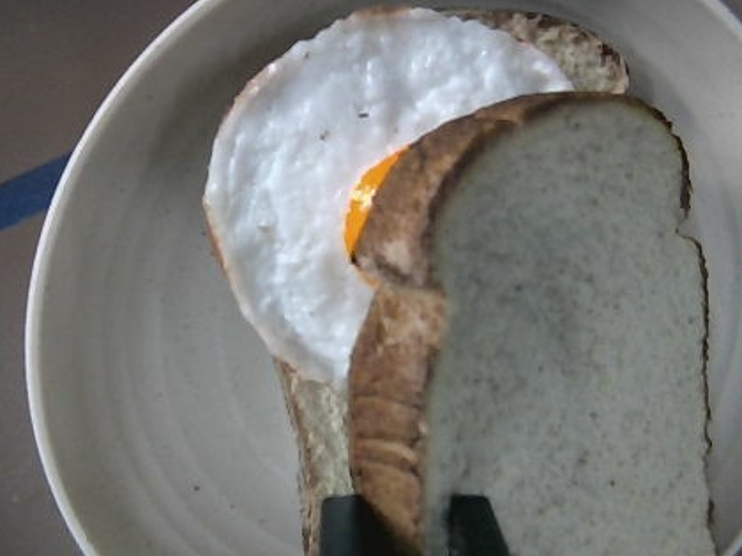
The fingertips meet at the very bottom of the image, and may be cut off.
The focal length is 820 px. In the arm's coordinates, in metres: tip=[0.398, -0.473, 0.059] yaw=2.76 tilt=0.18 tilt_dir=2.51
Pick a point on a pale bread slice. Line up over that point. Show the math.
Pale bread slice: pixel (553, 412)
Going straight down, the gripper lands at: (405, 546)
Gap right in the image: about 0.028 m
Gap up in the image: about 0.026 m
Image right, in the arm's axes = (cos(yaw), sin(yaw)) = (cos(2.76), sin(2.76)) = (-0.928, 0.372)
Image up, in the arm's axes = (-sin(yaw), cos(yaw)) = (-0.372, -0.928)
Move = gap right * image right + gap up * image up = 0.028 * (-0.928, 0.372) + 0.026 * (-0.372, -0.928) = (-0.036, -0.014) m
Goal = tip + move = (0.398, -0.473) + (-0.036, -0.014) = (0.362, -0.487) m
Distance to move = sqrt((-0.036)^2 + (-0.014)^2) = 0.039 m
Lined up already (within 0.02 m)? 0.039 >= 0.02, so no
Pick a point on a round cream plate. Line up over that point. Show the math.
Round cream plate: pixel (78, 359)
Going straight down, the gripper lands at: (405, 546)
Gap right in the image: about -0.065 m
Gap up in the image: about 0.032 m
Image right, in the arm's axes = (cos(yaw), sin(yaw)) = (cos(2.76), sin(2.76)) = (-0.928, 0.372)
Image up, in the arm's axes = (-sin(yaw), cos(yaw)) = (-0.372, -0.928)
Move = gap right * image right + gap up * image up = -0.065 * (-0.928, 0.372) + 0.032 * (-0.372, -0.928) = (0.048, -0.054) m
Goal = tip + move = (0.398, -0.473) + (0.048, -0.054) = (0.446, -0.527) m
Distance to move = sqrt(0.048^2 + (-0.054)^2) = 0.072 m
Lined up already (within 0.02 m)? 0.072 >= 0.02, so no
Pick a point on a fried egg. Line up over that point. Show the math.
Fried egg: pixel (297, 165)
Going straight down, the gripper lands at: (405, 546)
Gap right in the image: about -0.015 m
Gap up in the image: about 0.074 m
Image right, in the arm's axes = (cos(yaw), sin(yaw)) = (cos(2.76), sin(2.76)) = (-0.928, 0.372)
Image up, in the arm's axes = (-sin(yaw), cos(yaw)) = (-0.372, -0.928)
Move = gap right * image right + gap up * image up = -0.015 * (-0.928, 0.372) + 0.074 * (-0.372, -0.928) = (-0.014, -0.074) m
Goal = tip + move = (0.398, -0.473) + (-0.014, -0.074) = (0.384, -0.547) m
Distance to move = sqrt((-0.014)^2 + (-0.074)^2) = 0.075 m
Lined up already (within 0.02 m)? 0.075 >= 0.02, so no
